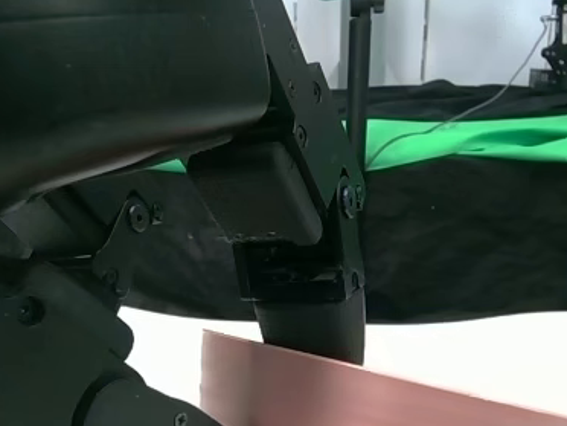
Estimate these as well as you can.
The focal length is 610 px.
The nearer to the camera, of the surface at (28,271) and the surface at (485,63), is the surface at (28,271).
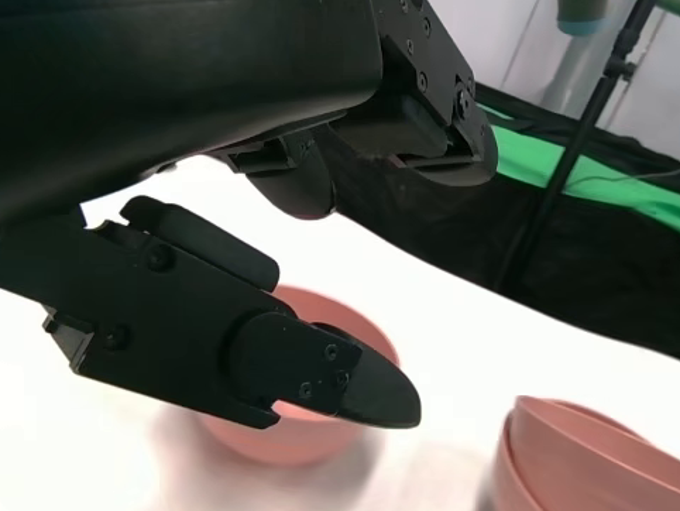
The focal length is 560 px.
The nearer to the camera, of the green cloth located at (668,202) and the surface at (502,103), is the green cloth located at (668,202).
